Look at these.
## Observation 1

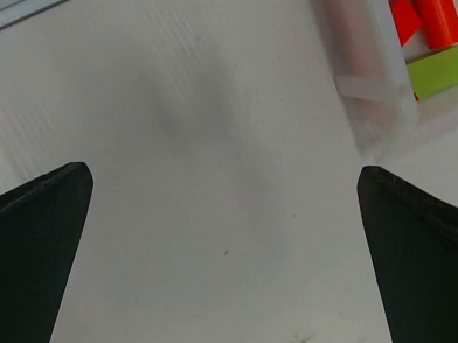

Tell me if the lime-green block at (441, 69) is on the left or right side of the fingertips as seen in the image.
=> Right.
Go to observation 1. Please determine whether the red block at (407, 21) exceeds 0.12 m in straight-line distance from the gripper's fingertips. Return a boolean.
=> True
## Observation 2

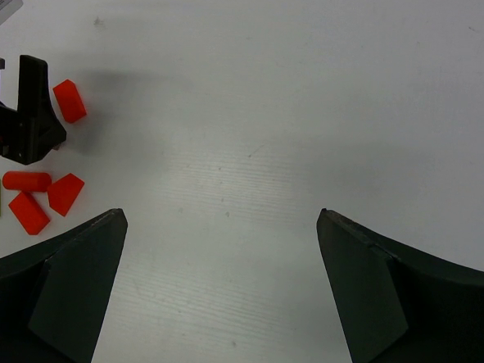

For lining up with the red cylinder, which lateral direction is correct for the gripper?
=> Left.
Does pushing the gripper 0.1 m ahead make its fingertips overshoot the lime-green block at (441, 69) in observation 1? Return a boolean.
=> False
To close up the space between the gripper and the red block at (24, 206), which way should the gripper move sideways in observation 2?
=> Left.
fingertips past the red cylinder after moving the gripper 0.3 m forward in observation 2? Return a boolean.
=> True
